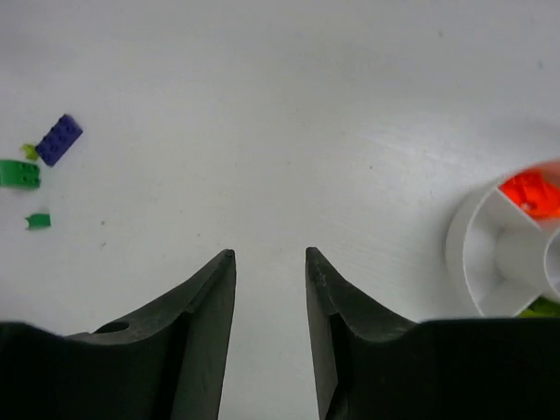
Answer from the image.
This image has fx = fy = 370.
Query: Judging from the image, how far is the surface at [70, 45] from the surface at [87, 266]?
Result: 28.7 cm
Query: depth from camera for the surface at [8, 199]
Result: 48.9 cm
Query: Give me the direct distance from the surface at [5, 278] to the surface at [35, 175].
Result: 14.4 cm
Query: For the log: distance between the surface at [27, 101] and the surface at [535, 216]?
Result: 59.8 cm
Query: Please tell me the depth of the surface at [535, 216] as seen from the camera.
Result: 29.0 cm
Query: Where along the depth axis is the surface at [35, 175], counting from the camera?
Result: 47.3 cm
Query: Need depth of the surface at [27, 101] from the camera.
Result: 48.9 cm
